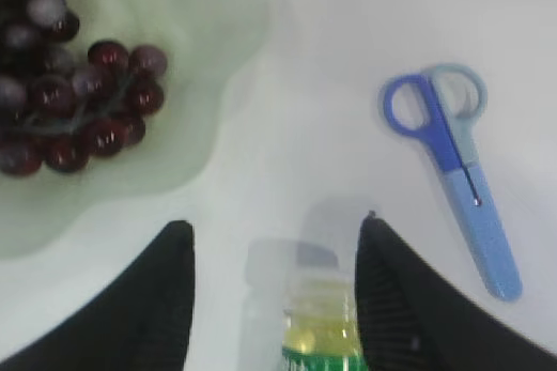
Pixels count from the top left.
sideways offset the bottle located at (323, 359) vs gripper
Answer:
0.8 in right
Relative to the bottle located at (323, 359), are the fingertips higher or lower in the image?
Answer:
higher
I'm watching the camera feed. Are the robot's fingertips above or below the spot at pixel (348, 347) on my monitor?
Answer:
above
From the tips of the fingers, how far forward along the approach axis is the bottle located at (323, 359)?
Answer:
2.1 in
